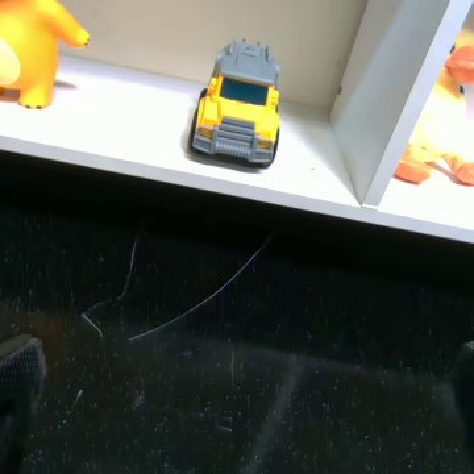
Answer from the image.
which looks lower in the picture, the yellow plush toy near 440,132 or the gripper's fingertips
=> the gripper's fingertips
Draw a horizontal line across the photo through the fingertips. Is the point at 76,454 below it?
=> yes
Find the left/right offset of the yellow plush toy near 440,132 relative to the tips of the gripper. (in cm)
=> 15.9 right
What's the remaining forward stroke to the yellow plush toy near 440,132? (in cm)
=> 28.8
